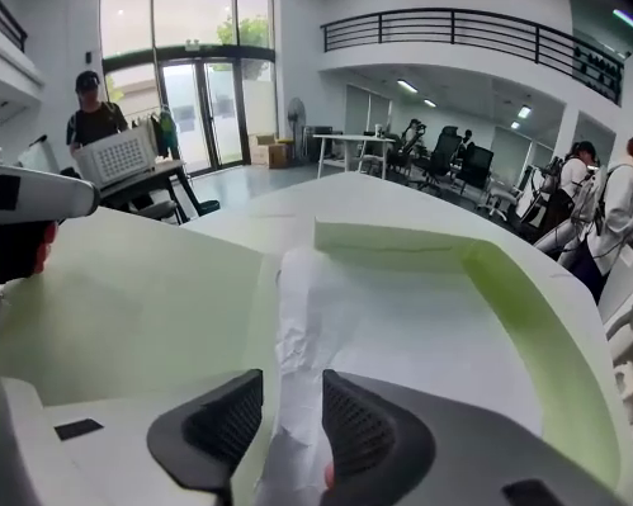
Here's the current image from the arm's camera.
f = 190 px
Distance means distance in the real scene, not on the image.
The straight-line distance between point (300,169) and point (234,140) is 197 centimetres.
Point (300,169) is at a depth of 452 centimetres.
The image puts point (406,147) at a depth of 385 centimetres.
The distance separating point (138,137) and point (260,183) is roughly 271 centimetres.
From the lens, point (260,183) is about 364 centimetres away.
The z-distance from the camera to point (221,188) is 342 centimetres.
